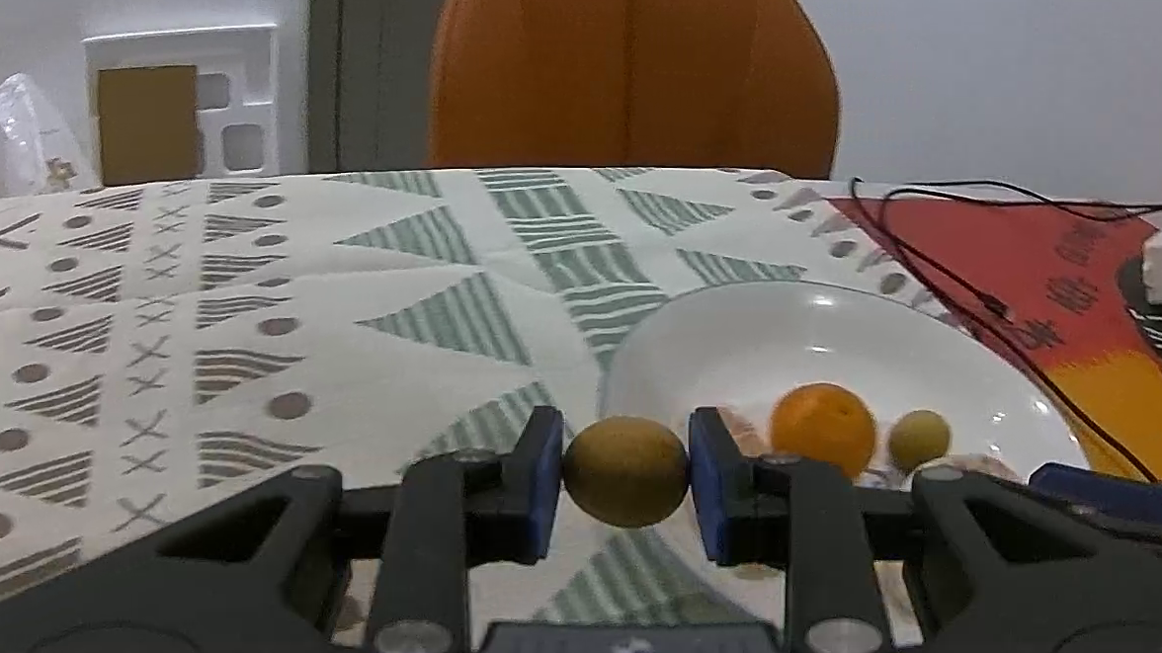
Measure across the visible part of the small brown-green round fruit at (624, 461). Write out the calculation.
Actual span ≈ 2.2 cm
Opposite edges: (624, 416), (624, 529)
Span in pixels = 529 - 416 = 113 px
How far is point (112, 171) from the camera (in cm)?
131.5
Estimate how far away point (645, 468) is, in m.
0.130
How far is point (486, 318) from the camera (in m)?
0.335
